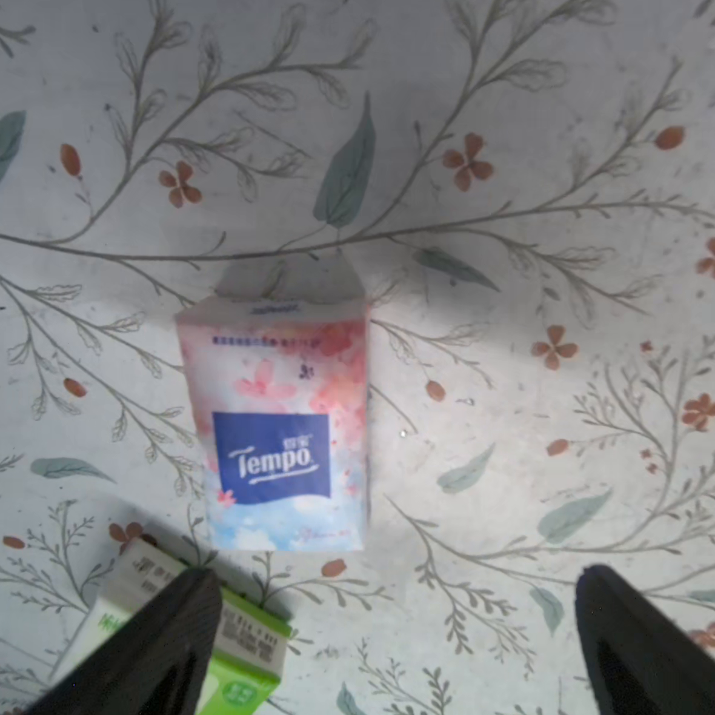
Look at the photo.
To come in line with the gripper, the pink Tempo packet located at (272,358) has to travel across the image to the right.
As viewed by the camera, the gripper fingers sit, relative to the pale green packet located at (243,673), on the right.
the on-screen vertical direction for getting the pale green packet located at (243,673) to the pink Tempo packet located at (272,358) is up
